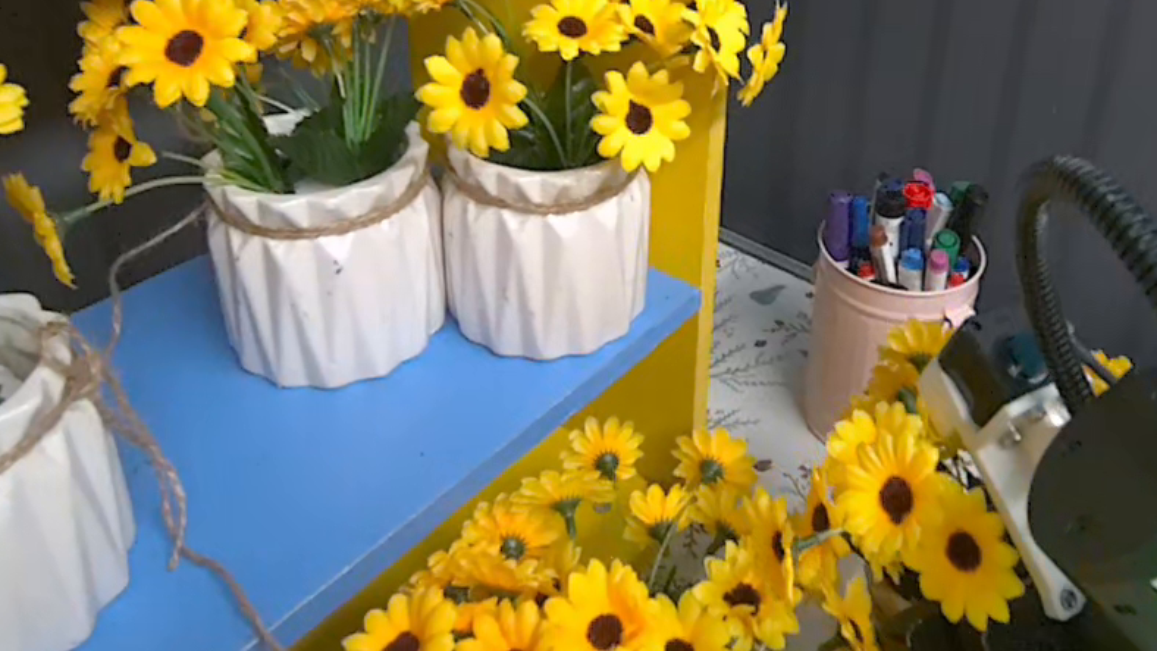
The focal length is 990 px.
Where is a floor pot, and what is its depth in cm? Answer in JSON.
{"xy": [323, 259], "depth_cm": 37.0}
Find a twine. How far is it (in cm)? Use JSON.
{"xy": [627, 174], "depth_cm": 40.5}
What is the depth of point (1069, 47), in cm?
63.5
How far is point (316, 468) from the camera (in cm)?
36.1
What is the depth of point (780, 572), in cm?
34.8
